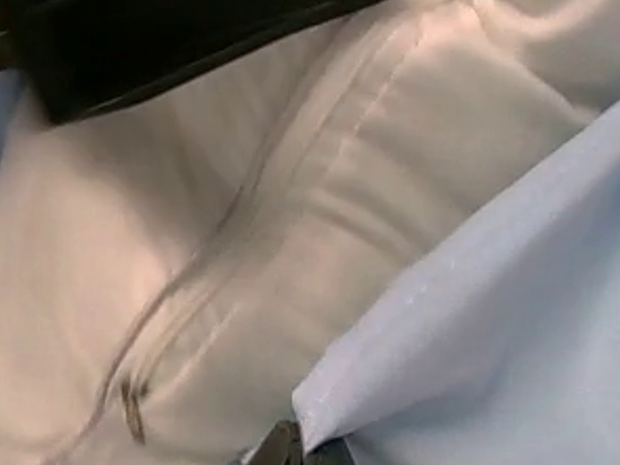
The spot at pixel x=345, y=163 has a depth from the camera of 211 mm.
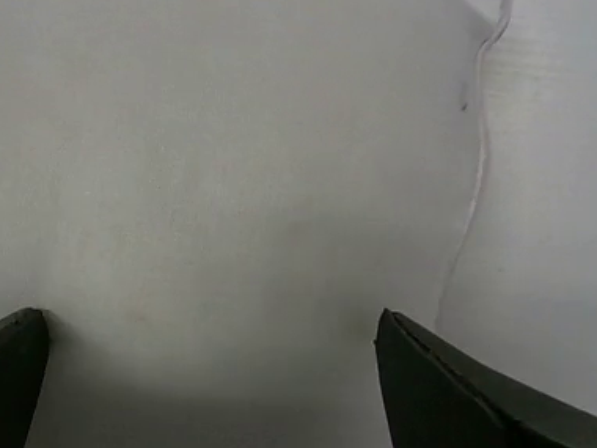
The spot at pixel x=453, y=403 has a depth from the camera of 101 mm.
